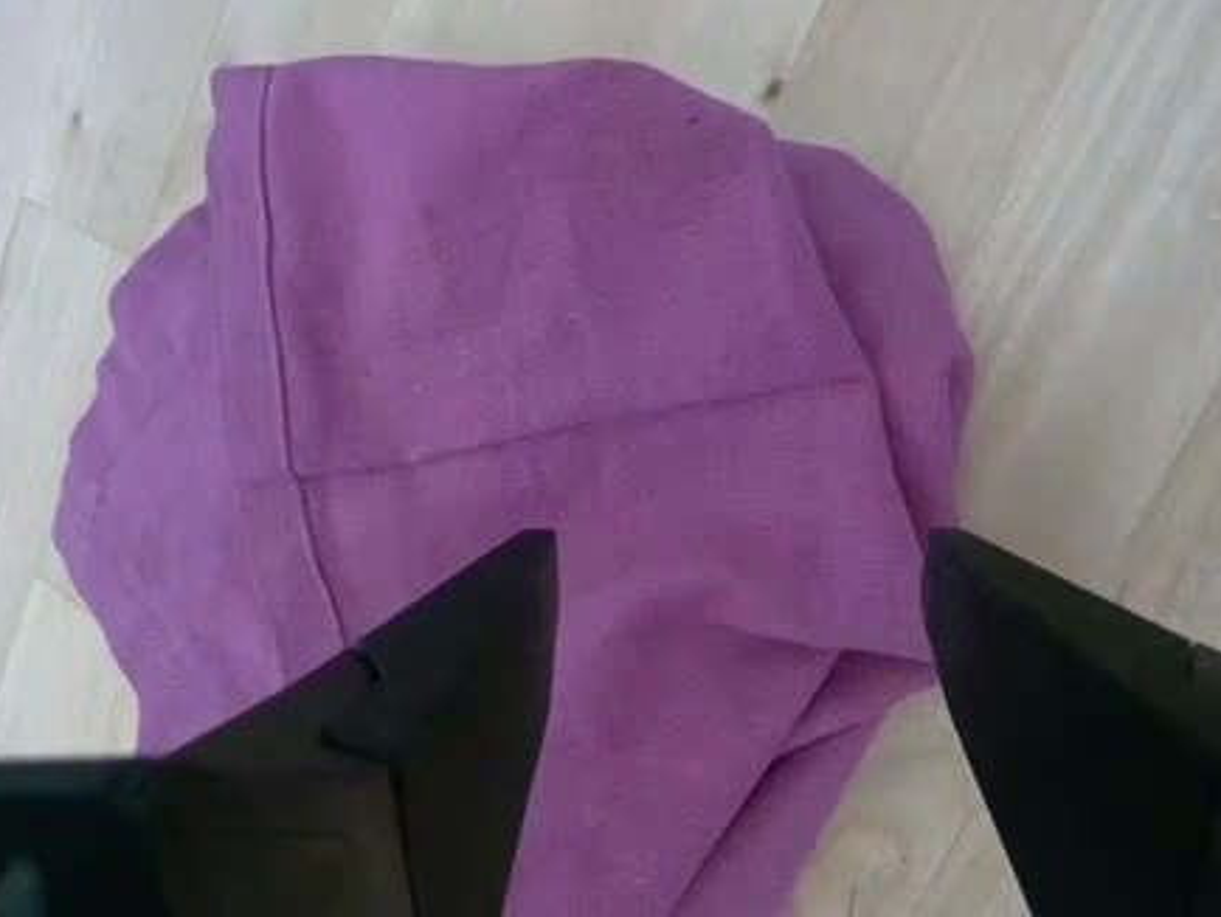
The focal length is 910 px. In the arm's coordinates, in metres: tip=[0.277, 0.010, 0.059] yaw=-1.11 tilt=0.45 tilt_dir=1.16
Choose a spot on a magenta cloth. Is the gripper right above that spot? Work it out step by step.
Magenta cloth: pixel (519, 386)
Going straight down, the gripper lands at: (809, 528)
Gap right in the image ≈ -0.052 m
Gap up in the image ≈ 0.025 m
Image right, in the arm's axes = (cos(yaw), sin(yaw)) = (cos(-1.11), sin(-1.11)) = (0.445, -0.896)
Image up, in the arm's axes = (-sin(yaw), cos(yaw)) = (0.896, 0.445)
Move = gap right * image right + gap up * image up = -0.052 * (0.445, -0.896) + 0.025 * (0.896, 0.445) = (-0.001, 0.058) m
Goal = tip + move = (0.277, 0.010) + (-0.001, 0.058) = (0.276, 0.068) m
Length of the move = sqrt((-0.001)^2 + 0.058^2) = 0.058 m
Lined up (within 0.02 m)? 0.058 >= 0.02, so no
